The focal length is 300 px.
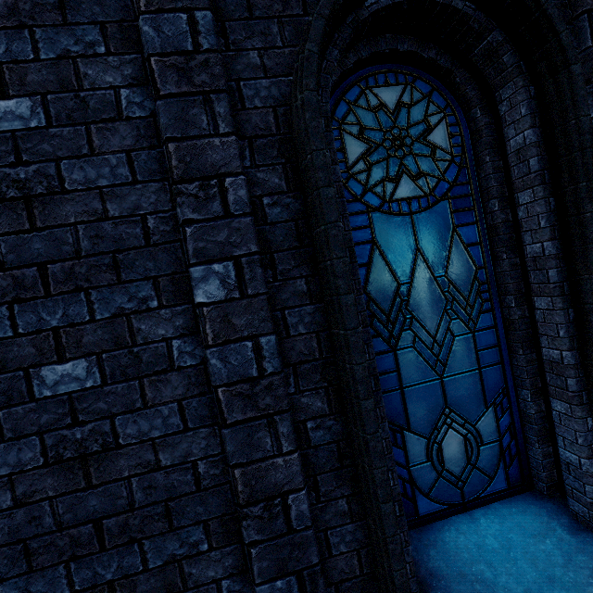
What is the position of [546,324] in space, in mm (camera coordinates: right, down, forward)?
(1857, 210, 2205)

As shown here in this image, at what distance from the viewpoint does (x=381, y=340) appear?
7.80 ft

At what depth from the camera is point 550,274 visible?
2100 millimetres

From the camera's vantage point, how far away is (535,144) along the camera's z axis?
2055 millimetres

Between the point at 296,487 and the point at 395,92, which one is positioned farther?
the point at 395,92

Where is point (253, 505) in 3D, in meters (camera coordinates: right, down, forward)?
(-0.26, 1.25, 1.77)

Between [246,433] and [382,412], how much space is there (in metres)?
0.86

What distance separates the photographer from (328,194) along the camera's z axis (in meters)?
1.62

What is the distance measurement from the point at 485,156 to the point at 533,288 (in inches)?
44.4

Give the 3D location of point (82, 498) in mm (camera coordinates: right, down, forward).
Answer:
(-1230, 1156, 1700)

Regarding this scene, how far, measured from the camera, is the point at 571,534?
7.15ft

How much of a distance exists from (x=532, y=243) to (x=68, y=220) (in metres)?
3.08

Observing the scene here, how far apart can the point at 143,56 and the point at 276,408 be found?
223 centimetres

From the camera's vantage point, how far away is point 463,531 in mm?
2330

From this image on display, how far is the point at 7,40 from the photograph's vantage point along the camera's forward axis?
1650 millimetres

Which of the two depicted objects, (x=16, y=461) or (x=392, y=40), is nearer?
(x=16, y=461)

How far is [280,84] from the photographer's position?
73.4 inches

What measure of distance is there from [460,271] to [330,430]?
5.51 feet

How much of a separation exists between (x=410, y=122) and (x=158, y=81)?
1.87m

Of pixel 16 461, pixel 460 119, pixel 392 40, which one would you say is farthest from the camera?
pixel 460 119

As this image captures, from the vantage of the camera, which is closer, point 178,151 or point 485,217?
point 178,151

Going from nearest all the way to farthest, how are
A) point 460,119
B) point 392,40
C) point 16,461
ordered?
point 16,461 < point 392,40 < point 460,119

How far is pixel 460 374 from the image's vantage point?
247 centimetres
